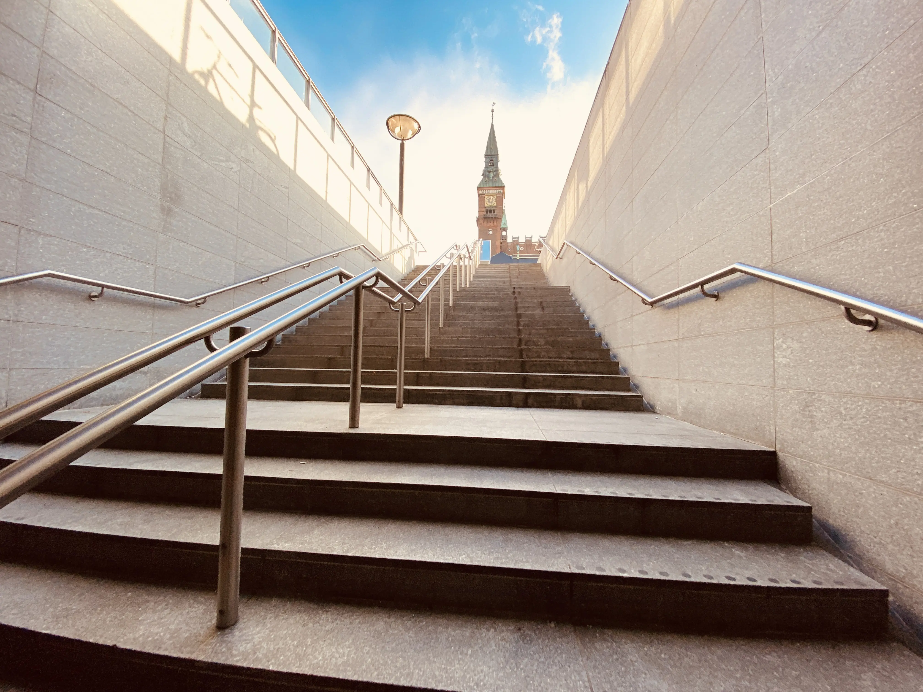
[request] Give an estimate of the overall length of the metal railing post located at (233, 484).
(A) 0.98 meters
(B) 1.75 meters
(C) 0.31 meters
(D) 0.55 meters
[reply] (A)
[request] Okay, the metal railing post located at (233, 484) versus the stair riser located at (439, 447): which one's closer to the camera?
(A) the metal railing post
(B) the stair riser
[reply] (A)
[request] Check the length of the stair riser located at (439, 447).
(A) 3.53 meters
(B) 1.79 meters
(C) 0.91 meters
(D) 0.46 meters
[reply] (A)
